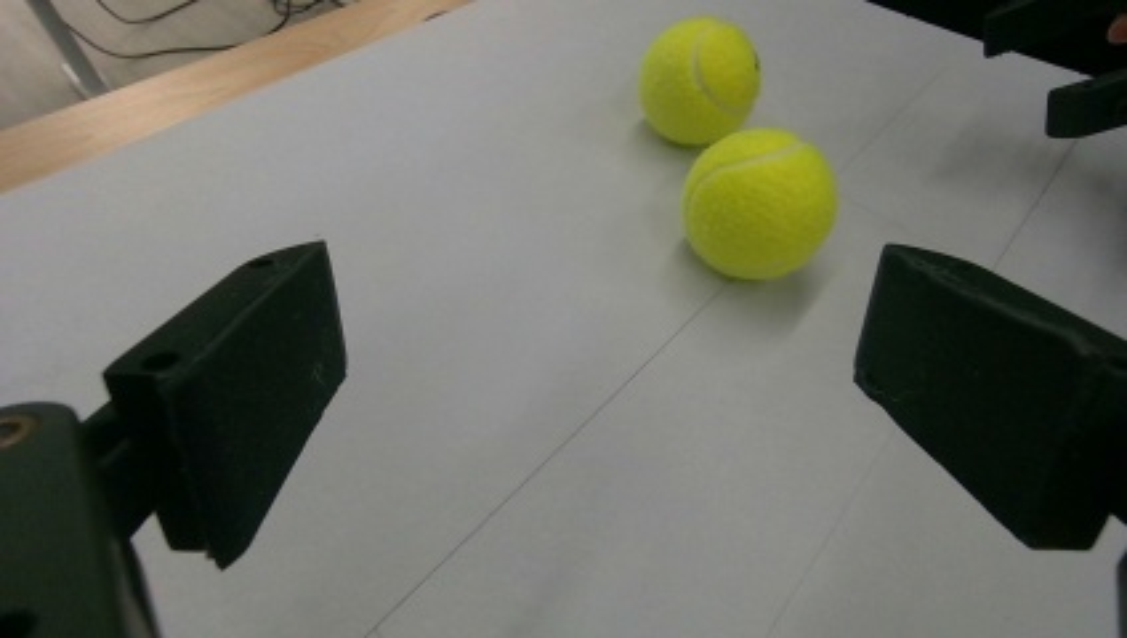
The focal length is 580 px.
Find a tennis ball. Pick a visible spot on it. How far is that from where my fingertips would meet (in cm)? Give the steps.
Where the fingertips would meet: at (588, 294), depth: about 10.8 cm
Tennis ball: at (761, 192), depth: about 23.0 cm
Ahead = object depth - fingertip depth = 23.0 - 10.8 = 12.2 cm
Right of the fingertips: about 7.4 cm
Down from the fingertips: about -4.6 cm
Distance = sqrt(ahead^2 + right^2 + down^2) = sqrt(12.2^2 + 7.4^2 + (-4.6)^2) = 15.0 cm
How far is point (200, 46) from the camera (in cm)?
169.7
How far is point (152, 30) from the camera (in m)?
1.73
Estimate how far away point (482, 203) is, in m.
0.30
